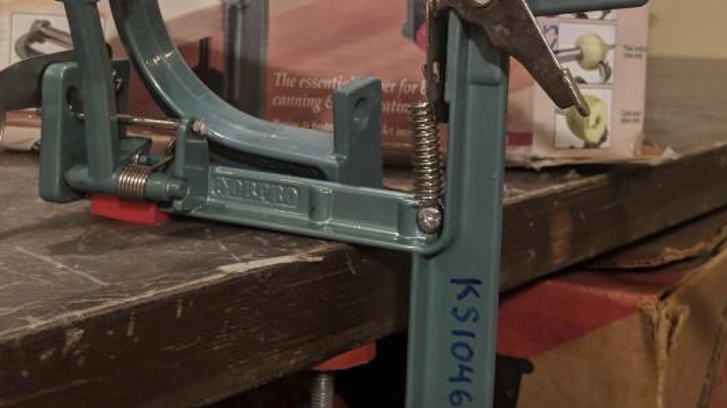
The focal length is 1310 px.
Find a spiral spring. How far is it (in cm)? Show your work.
Position in the image: (426, 166)
Edge pixels: (421, 102), (431, 230)
Size in pixels = sqrt((431 - 421)**2 + (230 - 102)**2) = 128 px
Real size ~ 4.1 cm
Depth = focal length * real size / size in pixels = 1310 * 4.1 / 128 = 42.0 cm
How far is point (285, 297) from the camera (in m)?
0.40
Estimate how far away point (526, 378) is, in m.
0.55
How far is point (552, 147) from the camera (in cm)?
52.7
